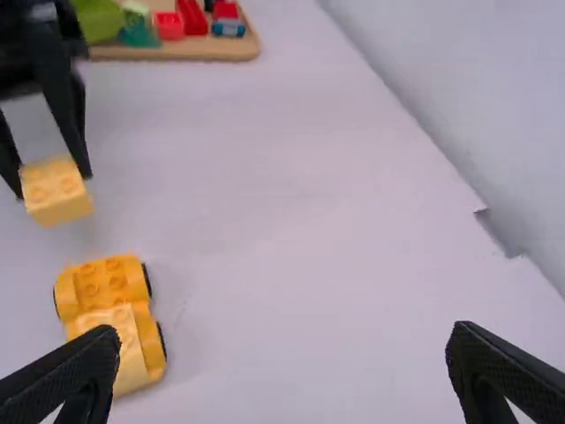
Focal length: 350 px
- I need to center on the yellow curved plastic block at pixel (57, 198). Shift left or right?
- Left
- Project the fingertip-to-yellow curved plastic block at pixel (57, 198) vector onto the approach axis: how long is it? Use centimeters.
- 11.2 cm
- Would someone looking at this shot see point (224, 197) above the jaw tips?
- Yes
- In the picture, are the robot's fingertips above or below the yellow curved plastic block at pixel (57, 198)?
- Below
